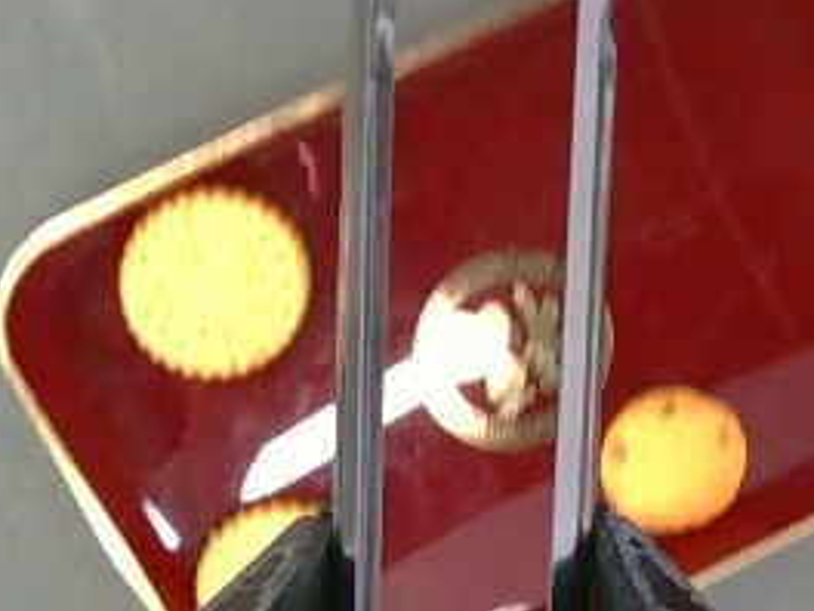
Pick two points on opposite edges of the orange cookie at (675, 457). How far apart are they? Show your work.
Real size ≈ 4.3 cm
Edge pixels: (675, 387), (675, 532)
Apparent size = 532 - 387 = 145 px
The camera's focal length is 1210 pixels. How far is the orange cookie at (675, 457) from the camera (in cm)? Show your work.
Depth = focal length * real size / apparent size = 1210 * 4.3 / 145 = 35.9 cm
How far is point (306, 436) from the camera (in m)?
0.34
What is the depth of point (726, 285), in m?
0.34
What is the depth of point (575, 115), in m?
0.33
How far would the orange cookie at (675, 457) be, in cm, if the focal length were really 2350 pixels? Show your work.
Depth = focal length * real size / apparent size = 2350 * 4.3 / 145 = 69.7 cm
